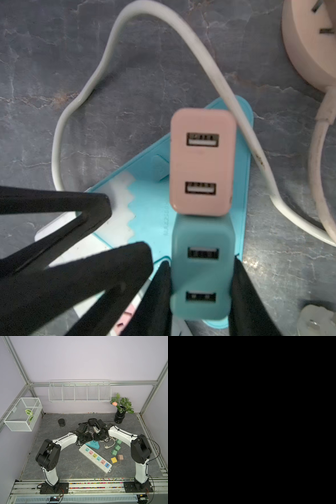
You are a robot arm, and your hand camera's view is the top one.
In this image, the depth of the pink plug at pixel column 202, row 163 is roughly 0.075 meters.
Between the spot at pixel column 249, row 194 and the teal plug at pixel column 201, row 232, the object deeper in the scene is the spot at pixel column 249, row 194.
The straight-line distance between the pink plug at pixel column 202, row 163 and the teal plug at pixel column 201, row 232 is 0.025 meters.
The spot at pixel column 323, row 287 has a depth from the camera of 0.133 meters.
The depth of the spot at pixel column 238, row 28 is 0.129 meters.
